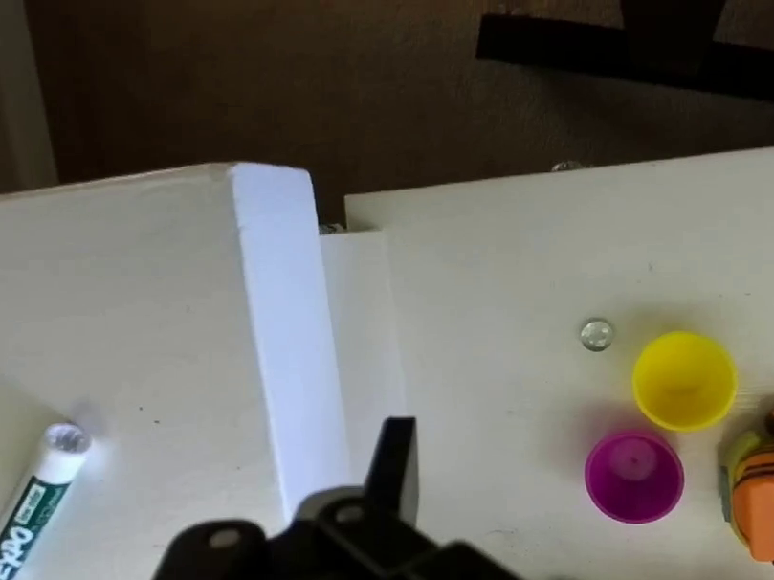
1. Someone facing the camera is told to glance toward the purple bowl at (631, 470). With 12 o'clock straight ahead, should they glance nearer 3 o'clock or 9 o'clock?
9 o'clock.
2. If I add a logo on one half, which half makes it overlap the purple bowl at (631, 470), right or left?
Right.
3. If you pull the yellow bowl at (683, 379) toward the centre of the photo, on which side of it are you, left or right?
Left.
